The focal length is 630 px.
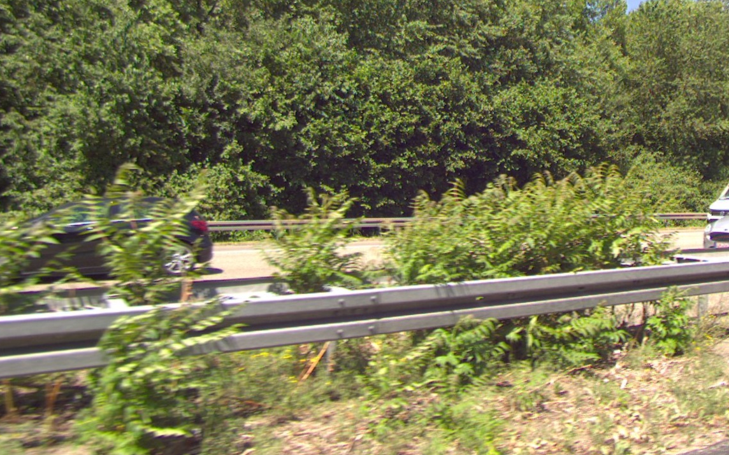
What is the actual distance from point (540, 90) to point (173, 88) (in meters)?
18.5

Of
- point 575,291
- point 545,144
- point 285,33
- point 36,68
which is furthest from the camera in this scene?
point 545,144

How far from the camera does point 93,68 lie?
2348 cm

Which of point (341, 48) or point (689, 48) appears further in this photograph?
point (689, 48)

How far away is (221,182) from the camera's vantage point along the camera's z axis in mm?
25140

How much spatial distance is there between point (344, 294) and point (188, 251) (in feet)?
3.64

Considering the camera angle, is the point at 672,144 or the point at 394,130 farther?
the point at 672,144

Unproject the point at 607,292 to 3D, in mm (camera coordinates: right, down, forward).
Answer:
(2017, 525, 5057)

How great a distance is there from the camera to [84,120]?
22943mm

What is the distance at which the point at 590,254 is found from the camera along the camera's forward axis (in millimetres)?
5312

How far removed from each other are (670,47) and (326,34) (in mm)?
25310

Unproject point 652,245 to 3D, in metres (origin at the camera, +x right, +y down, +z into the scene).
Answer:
(2.62, 0.16, 5.46)

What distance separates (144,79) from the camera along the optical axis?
959 inches

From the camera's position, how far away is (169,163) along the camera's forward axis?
2577 centimetres

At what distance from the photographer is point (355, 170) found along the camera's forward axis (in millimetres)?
27683

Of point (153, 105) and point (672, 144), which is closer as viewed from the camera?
point (153, 105)

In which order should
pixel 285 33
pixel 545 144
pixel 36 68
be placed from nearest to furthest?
1. pixel 36 68
2. pixel 285 33
3. pixel 545 144

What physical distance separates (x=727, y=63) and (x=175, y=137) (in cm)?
3800

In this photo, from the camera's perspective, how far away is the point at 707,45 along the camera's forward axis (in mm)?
37877

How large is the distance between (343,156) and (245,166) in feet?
14.6

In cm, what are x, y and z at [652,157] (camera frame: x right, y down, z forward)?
(1901, -439, 3920)

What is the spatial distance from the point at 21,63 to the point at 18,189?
4650 mm

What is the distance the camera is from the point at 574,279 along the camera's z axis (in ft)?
16.8
